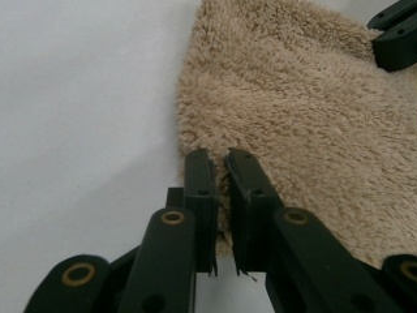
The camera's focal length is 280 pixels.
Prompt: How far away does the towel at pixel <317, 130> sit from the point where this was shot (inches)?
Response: ~4.3 inches

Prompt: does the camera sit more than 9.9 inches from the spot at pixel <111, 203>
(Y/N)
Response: N

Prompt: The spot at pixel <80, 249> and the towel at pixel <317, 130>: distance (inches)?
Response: ~3.9 inches

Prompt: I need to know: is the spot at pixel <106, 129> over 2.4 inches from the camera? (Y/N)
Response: Y

